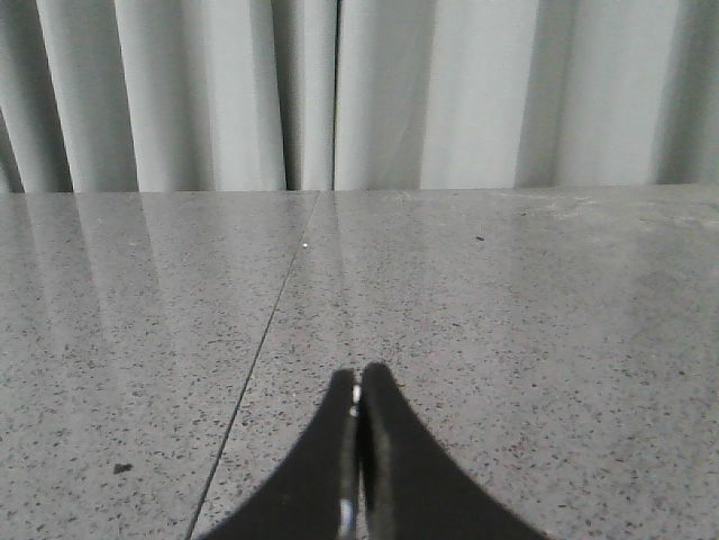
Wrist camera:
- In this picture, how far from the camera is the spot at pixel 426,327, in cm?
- Its depth is about 35.8 cm.
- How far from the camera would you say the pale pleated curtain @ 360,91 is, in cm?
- I'd estimate 65.7 cm.
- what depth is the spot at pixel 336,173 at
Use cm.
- I'd say 69.9 cm.
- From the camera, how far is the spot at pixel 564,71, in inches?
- The spot at pixel 564,71 sits about 25.6 in away.
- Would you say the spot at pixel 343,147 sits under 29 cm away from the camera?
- no
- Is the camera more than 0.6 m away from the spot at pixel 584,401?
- no
